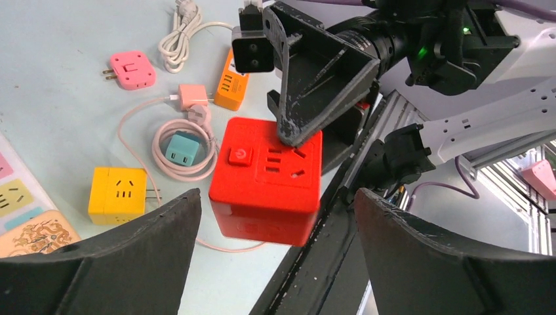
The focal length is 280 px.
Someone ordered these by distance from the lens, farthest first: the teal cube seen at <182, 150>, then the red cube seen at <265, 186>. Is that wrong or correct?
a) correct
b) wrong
a)
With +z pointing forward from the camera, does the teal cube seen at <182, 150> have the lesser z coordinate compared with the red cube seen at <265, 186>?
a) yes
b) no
b)
